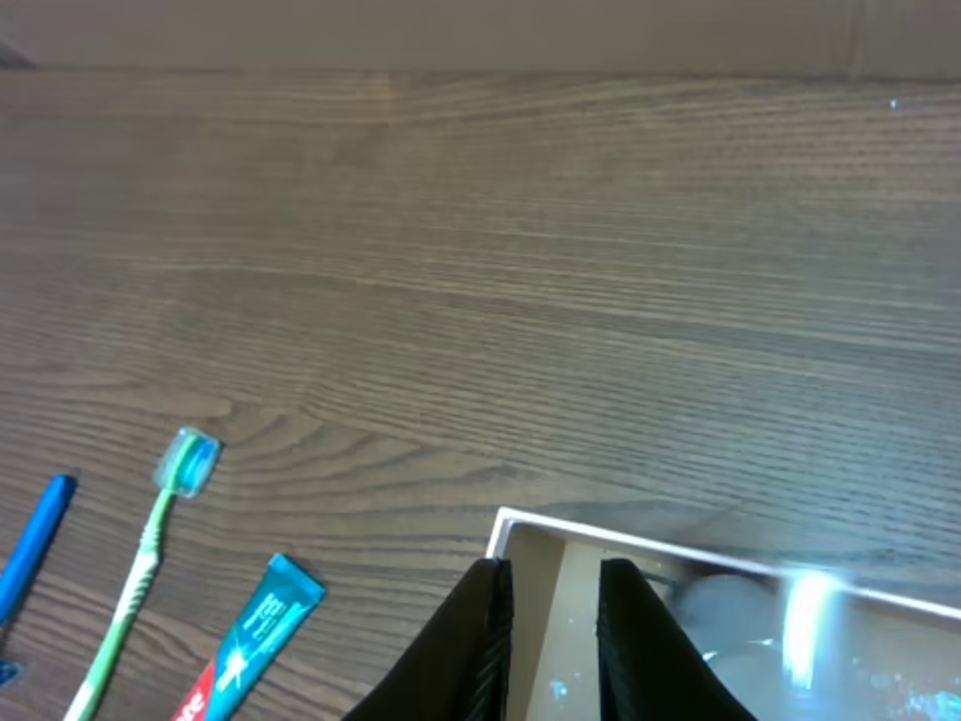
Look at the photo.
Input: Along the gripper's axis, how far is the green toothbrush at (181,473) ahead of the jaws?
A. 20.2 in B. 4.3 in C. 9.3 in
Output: C
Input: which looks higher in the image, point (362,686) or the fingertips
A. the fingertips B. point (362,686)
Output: A
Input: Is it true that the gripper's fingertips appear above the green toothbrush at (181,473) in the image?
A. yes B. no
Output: B
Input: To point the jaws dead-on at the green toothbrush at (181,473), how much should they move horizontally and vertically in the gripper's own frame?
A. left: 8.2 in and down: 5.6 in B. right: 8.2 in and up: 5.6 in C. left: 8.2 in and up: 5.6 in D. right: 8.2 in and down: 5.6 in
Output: A
